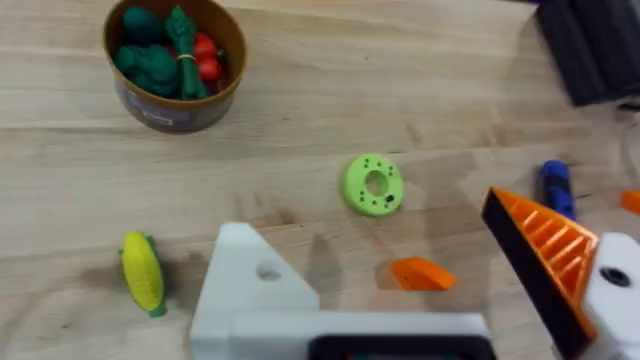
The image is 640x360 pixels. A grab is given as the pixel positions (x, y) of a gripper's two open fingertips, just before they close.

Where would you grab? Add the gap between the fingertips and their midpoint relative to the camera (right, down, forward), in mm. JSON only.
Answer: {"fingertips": [[352, 153], [370, 185]], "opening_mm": 53, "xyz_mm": [63, -20, 521]}

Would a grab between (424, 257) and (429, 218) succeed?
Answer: No

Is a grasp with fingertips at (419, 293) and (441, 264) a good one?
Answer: Yes

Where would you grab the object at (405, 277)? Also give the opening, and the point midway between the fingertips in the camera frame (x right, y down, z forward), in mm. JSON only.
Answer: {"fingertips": [[425, 254], [431, 296]], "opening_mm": 51, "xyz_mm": [138, 113, 452]}

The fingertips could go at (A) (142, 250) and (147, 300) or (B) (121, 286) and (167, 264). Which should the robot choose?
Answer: B

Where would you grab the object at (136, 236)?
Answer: [[117, 283], [171, 266]]

